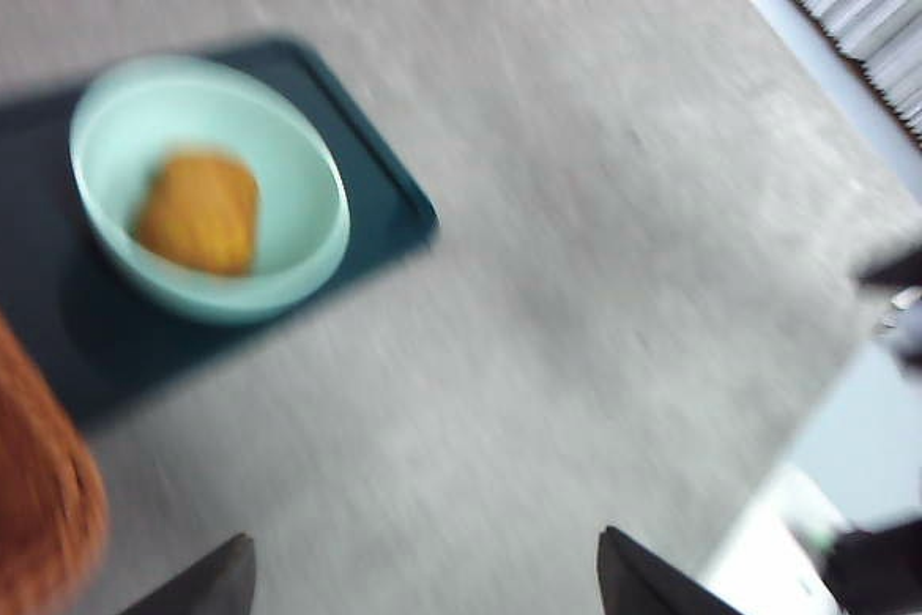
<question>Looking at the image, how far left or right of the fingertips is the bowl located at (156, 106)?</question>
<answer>left 0.133 metres</answer>
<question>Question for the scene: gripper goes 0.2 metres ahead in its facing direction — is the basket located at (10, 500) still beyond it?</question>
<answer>no</answer>
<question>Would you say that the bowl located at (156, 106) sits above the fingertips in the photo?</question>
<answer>yes</answer>
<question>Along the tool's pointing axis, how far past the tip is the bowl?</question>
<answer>0.268 metres</answer>
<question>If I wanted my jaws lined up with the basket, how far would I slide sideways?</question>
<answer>left 0.151 metres</answer>
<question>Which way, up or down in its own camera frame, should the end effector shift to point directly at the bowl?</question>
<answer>up</answer>
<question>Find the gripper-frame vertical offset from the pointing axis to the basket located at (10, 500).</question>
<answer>down 0.060 metres</answer>
